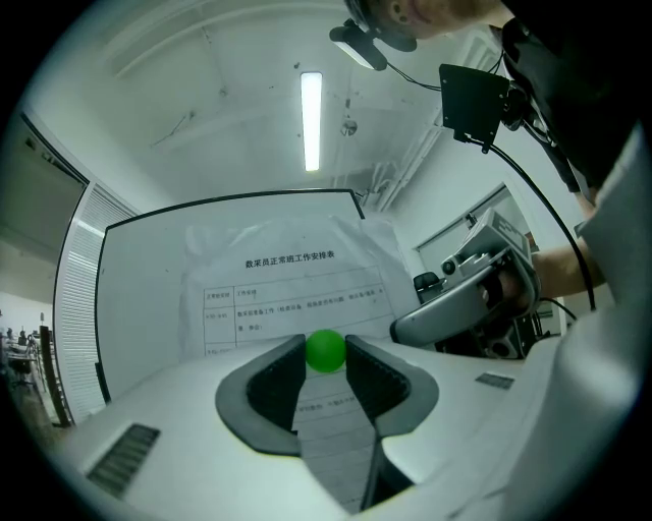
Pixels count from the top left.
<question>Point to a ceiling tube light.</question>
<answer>312,119</answer>
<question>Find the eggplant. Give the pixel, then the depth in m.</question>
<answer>Eggplant not found.</answer>
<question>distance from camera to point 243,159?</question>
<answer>2.09 meters.</answer>
